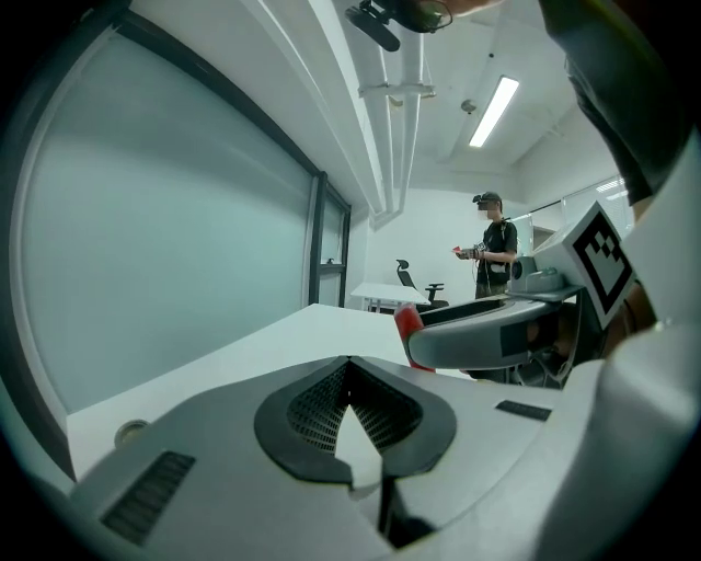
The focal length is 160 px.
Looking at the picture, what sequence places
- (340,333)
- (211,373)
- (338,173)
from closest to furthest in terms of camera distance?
(211,373) → (340,333) → (338,173)

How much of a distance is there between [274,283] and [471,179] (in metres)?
3.87

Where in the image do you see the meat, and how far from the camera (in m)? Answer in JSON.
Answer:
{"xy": [408, 325], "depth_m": 0.110}

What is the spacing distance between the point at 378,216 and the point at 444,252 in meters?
1.43

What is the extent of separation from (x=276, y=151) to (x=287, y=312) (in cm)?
113.2

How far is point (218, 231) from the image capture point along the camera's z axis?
24.29 inches

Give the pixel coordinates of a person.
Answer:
[496,253]

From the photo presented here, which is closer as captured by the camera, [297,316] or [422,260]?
[297,316]

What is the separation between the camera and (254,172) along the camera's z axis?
2.423ft

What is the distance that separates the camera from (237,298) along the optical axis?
767 mm

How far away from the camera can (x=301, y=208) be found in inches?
48.80

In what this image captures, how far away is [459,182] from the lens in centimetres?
265.4

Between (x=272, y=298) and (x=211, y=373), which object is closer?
(x=211, y=373)

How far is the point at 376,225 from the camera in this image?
310.6cm

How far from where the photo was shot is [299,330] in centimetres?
53.2

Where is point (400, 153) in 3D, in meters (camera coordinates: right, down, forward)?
(1.029, -2.576, 2.867)

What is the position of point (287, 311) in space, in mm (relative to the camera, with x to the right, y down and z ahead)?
(-483, 254, 1220)

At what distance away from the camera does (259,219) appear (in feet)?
2.77

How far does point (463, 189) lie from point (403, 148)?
7.812 feet
